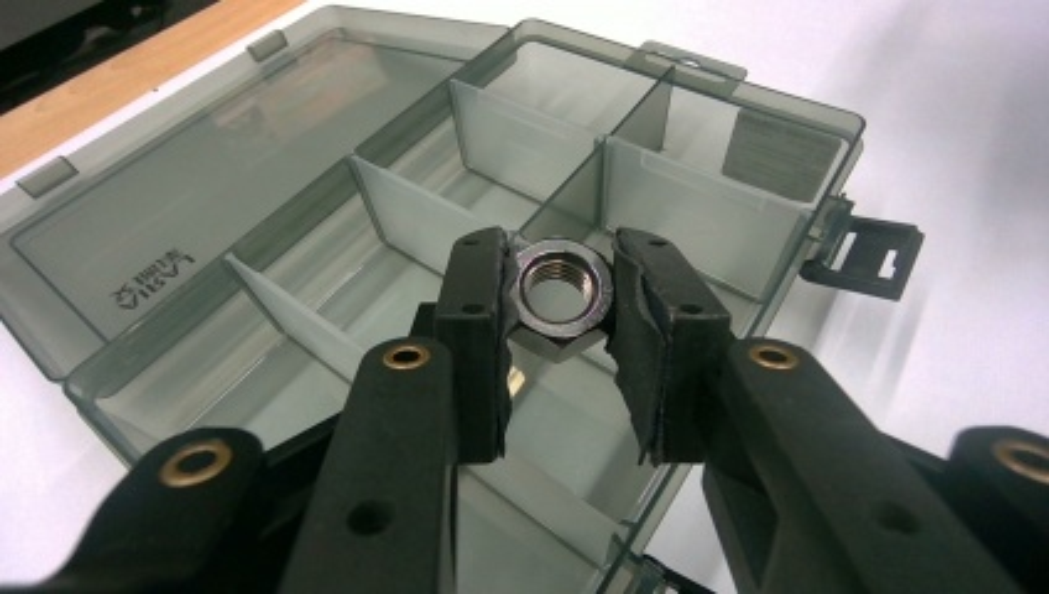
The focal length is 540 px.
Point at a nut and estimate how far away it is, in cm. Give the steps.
Location: (555, 261)
Edge pixels: (548, 357), (573, 240)
Apparent size = sqrt((573 - 548)^2 + (357 - 240)^2) = 120 px
Physical size: about 2.3 cm
Depth = focal length * physical size / apparent size = 540 * 2.3 / 120 = 10.3 cm
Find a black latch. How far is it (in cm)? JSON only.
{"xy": [864, 266], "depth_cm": 15.1}
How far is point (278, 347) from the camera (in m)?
0.178
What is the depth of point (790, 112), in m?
0.176
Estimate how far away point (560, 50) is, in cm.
21.1
